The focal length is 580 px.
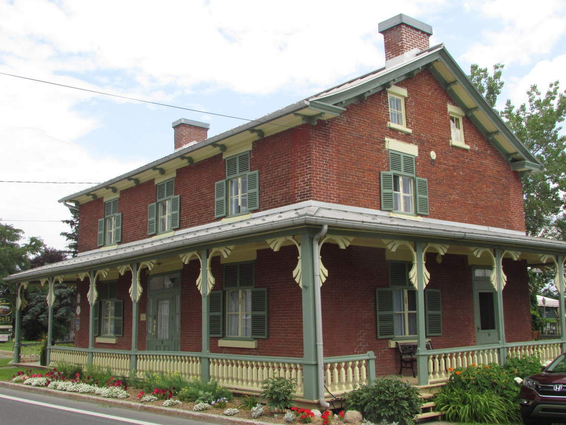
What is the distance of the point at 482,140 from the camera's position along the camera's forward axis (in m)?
17.4

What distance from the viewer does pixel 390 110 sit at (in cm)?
1510

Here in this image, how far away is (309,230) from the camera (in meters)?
10.3

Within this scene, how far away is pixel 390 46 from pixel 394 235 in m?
7.59

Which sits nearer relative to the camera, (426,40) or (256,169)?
(256,169)

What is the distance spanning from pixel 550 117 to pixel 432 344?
61.7 feet

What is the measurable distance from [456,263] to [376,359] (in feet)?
12.8

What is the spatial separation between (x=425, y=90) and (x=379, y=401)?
9.48m

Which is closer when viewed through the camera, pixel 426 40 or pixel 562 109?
pixel 426 40

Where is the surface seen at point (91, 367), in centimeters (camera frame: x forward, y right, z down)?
(1540, -511, 414)

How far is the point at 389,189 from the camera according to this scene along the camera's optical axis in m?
14.4

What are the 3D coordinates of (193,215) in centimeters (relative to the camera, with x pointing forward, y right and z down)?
(1661, -258, 10)

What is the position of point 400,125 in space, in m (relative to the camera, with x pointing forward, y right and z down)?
(15.28, 3.12, -2.31)

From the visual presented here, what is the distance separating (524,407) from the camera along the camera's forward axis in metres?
9.92

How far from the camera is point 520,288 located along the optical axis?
55.8 ft

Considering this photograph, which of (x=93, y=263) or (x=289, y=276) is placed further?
(x=93, y=263)

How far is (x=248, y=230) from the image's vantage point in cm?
1102

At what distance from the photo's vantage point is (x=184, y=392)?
1179 cm

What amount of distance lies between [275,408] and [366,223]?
366 cm

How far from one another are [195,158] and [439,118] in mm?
7025

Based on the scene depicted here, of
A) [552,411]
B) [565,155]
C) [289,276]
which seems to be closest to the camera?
[552,411]

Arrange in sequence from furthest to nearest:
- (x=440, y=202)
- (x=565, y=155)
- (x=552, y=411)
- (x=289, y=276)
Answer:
(x=565, y=155) > (x=440, y=202) > (x=289, y=276) > (x=552, y=411)

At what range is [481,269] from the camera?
16003 mm
